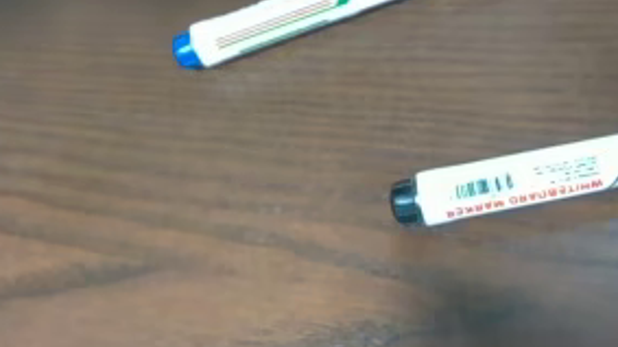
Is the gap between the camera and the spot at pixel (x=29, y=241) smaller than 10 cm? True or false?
False
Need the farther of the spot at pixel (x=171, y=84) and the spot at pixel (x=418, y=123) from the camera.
spot at pixel (x=171, y=84)
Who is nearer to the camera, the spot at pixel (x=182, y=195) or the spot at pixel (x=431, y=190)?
spot at pixel (x=431, y=190)
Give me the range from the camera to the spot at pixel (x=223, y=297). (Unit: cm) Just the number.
22.0
